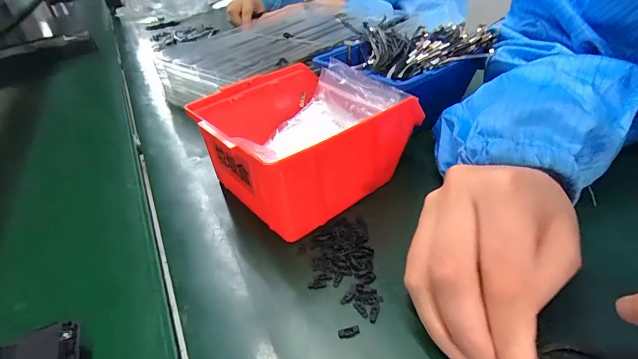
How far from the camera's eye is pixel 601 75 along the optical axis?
0.232 metres

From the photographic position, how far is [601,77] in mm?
231

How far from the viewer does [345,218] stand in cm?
24.2

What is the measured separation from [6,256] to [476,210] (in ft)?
5.016

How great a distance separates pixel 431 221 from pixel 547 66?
167 millimetres

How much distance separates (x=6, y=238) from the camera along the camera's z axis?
1159mm

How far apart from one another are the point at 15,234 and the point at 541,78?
1487 mm

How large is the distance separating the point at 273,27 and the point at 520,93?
373mm

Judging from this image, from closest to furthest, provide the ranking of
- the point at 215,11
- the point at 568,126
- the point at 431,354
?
the point at 431,354 → the point at 568,126 → the point at 215,11

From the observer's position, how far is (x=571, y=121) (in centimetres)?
20.1

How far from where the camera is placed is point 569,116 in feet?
0.665

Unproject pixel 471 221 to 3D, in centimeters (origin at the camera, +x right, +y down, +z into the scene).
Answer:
(6.5, 1.8, 15.1)

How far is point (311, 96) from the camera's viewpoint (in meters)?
0.332

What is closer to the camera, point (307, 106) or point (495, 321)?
point (495, 321)

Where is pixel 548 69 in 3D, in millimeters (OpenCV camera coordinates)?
(161, -77, 250)

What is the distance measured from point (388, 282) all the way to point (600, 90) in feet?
0.584

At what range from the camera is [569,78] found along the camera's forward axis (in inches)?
9.30

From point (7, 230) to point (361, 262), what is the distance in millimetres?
1393

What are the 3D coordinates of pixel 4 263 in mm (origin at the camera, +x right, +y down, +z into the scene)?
(-1049, 280, 1192)

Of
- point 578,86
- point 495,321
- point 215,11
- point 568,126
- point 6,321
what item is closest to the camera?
point 495,321

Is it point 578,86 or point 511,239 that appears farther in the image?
point 578,86

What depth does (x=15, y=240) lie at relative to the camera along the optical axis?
3.861ft
